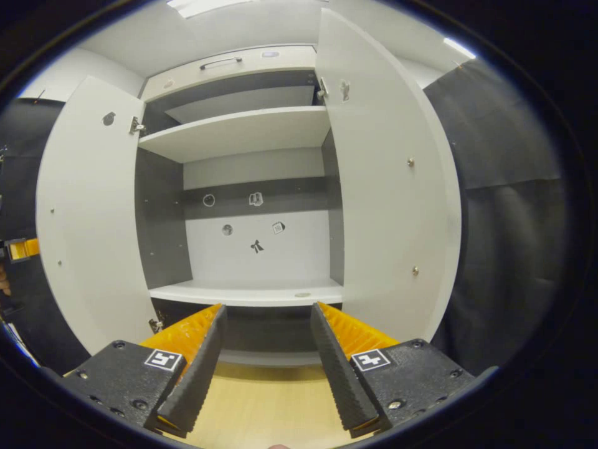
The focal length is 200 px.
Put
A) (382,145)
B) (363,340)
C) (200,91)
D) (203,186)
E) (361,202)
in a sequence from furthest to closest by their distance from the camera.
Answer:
(203,186), (200,91), (361,202), (382,145), (363,340)

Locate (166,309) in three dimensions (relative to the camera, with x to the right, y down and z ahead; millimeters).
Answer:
(-321, 243, 371)

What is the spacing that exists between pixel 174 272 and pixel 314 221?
1.438ft

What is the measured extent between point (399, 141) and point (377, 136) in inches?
1.64

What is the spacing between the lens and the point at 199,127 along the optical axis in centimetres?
33.2

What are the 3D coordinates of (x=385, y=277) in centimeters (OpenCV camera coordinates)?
(8.8, 5.8, 18.1)

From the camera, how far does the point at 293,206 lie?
22.35 inches

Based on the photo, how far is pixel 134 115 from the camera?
0.927 ft

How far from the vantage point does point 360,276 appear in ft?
0.831

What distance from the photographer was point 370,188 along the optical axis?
0.688 ft

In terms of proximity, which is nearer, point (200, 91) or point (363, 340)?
point (363, 340)

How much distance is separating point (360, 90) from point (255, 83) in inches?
13.11

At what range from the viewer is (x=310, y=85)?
382 mm

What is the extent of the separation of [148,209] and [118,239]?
124 mm

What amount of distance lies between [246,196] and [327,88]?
399 millimetres

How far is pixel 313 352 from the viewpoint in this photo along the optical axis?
394 millimetres

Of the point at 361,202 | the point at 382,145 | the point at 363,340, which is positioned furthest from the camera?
the point at 361,202

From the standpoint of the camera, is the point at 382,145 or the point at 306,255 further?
the point at 306,255

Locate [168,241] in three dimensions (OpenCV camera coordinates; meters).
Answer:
(-0.353, 0.050, 0.458)

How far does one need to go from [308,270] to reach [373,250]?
0.385 meters

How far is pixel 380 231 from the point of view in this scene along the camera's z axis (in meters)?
0.194

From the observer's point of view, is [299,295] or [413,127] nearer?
[413,127]

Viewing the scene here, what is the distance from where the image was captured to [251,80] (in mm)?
341
